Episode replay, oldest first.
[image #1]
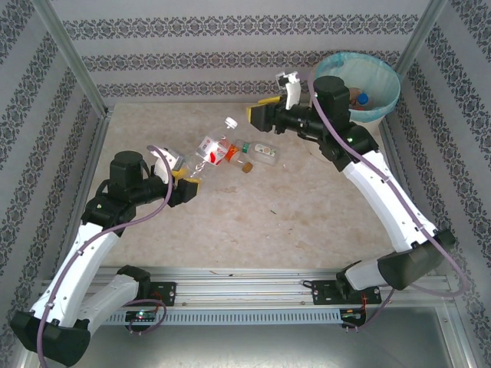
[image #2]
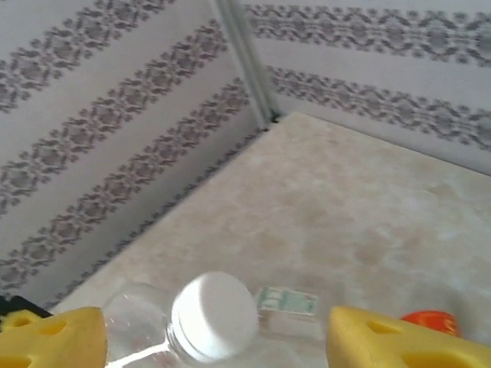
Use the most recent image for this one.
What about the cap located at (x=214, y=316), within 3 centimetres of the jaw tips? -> no
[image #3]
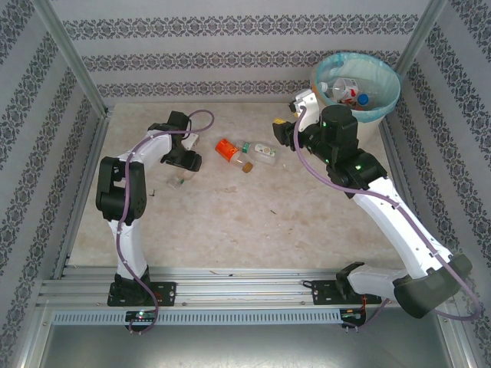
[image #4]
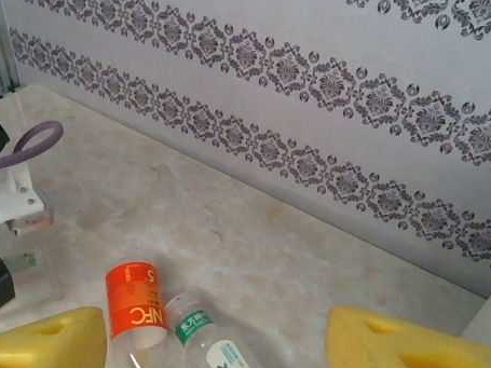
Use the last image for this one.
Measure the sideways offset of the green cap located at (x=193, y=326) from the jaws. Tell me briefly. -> Probably 2.1 centimetres left.
